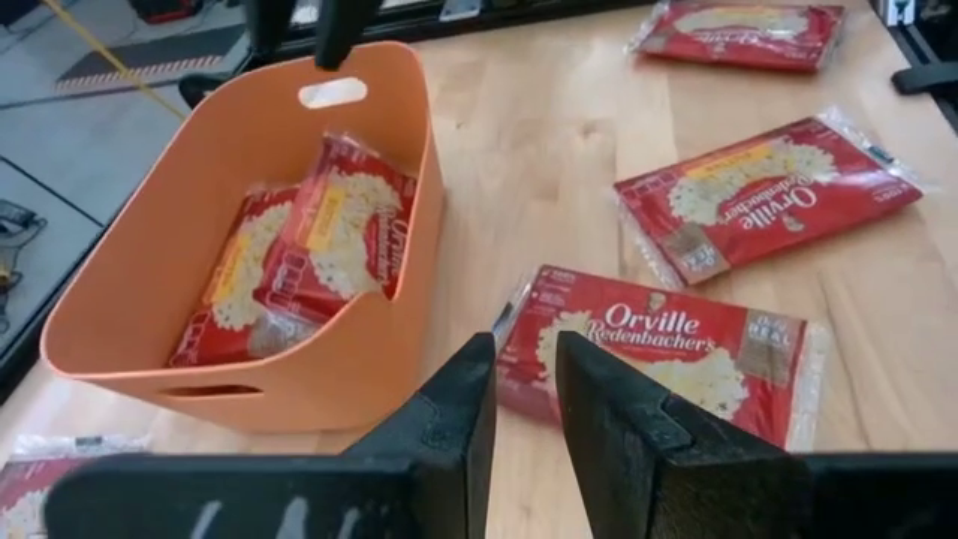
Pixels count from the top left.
<question>Suppose the basket @ <327, 387> moved straight down the image without any sideways drift. Would it end up in the right half of the frame? Format: JSON</question>
<answer>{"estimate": "no"}</answer>
<question>The popcorn bag @ <803, 181> would vanish from the frame earliest under a pan in which direction, left or right? Format: JSON</question>
<answer>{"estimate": "left"}</answer>
<question>For a person standing where the camera is and facing the same way, which hand, right or left, is nearer to the basket @ <327, 387>? Format: JSON</question>
<answer>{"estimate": "left"}</answer>
